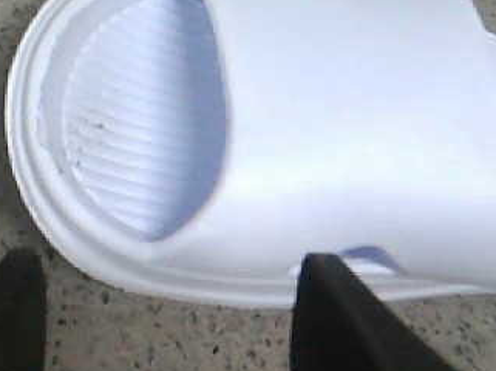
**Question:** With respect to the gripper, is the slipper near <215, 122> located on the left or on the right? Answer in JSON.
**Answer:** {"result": "right"}

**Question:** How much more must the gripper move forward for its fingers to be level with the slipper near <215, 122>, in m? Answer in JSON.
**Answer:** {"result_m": 0.077}

